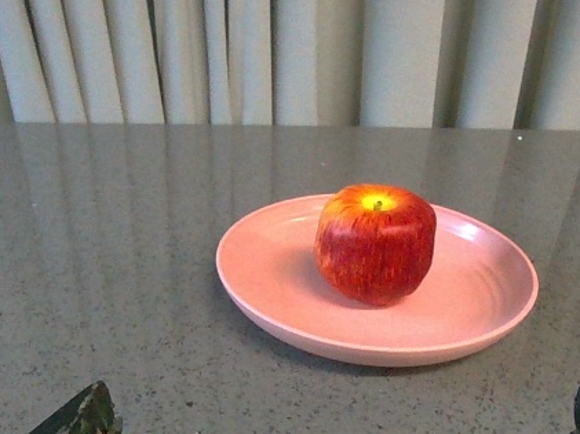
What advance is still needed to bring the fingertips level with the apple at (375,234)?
7.5 inches
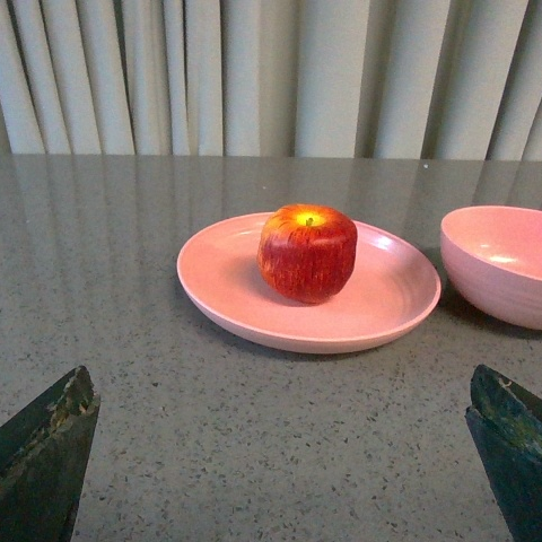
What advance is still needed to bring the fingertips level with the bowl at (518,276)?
6.2 inches
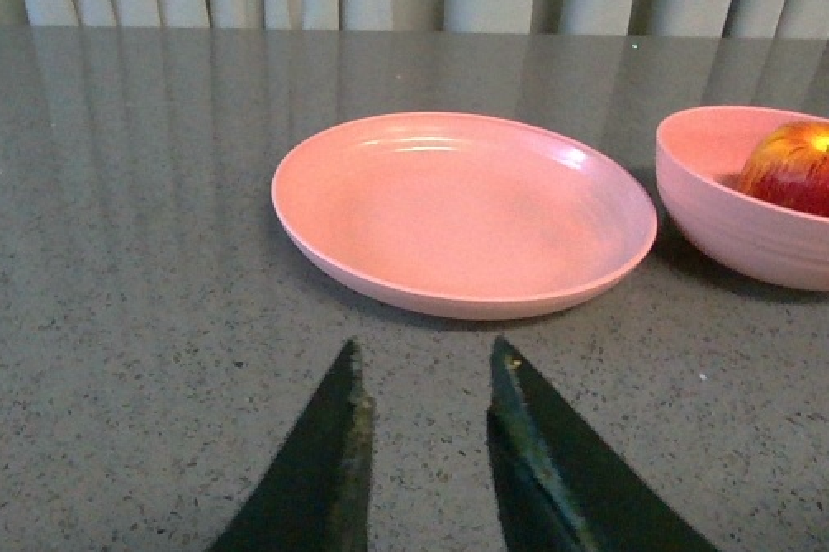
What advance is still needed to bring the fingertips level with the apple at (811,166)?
7.6 inches
